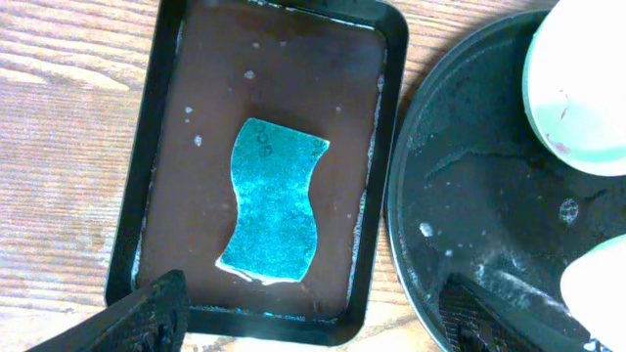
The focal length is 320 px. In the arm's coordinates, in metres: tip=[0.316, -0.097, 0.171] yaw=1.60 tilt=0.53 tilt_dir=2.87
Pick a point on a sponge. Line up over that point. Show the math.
Sponge: at (268, 254)
Spot straight below the gripper: (278, 227)
Gap right in the picture ≈ -0.008 m
Gap up in the picture ≈ -0.023 m
Picture right, in the arm's axes = (cos(yaw), sin(yaw)) = (cos(1.60), sin(1.60)) = (-0.029, 1.000)
Picture up, in the arm's axes = (-sin(yaw), cos(yaw)) = (-1.000, -0.029)
Move = gap right × picture right + gap up × picture up = -0.008 × (-0.029, 1.000) + (-0.023) × (-1.000, -0.029) = (0.023, -0.007) m
Target = tip + move = (0.316, -0.097) + (0.023, -0.007) = (0.339, -0.104) m
Length of the move = √(0.023² + (-0.007)²) = 0.024 m
Lined up before the move (within 0.02 m)? 0.024 ≥ 0.02, so no
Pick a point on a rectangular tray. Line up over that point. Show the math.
Rectangular tray: at (373, 14)
Spot straight below the gripper: (278, 227)
Gap right in the picture ≈ 0.072 m
Gap up in the picture ≈ 0.175 m
Picture right, in the arm's axes = (cos(yaw), sin(yaw)) = (cos(1.60), sin(1.60)) = (-0.029, 1.000)
Picture up, in the arm's axes = (-sin(yaw), cos(yaw)) = (-1.000, -0.029)
Move = gap right × picture right + gap up × picture up = 0.072 × (-0.029, 1.000) + 0.175 × (-1.000, -0.029) = (-0.177, 0.067) m
Target = tip + move = (0.316, -0.097) + (-0.177, 0.067) = (0.139, -0.030) m
Length of the move = √((-0.177)² + 0.067²) = 0.189 m
Lined up before the move (within 0.02 m)? 0.189 ≥ 0.02, so no
